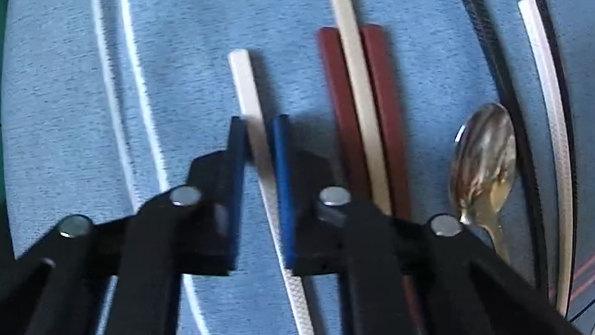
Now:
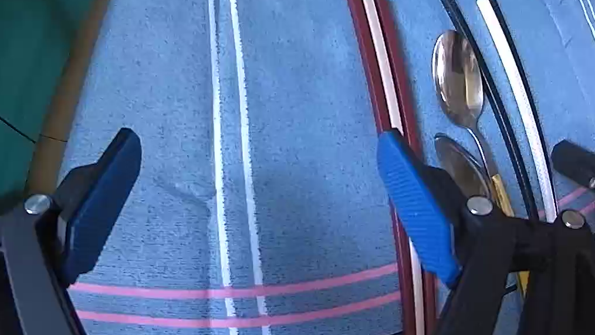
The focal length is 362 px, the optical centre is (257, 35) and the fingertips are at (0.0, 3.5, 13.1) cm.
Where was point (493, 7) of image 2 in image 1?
[541, 15]
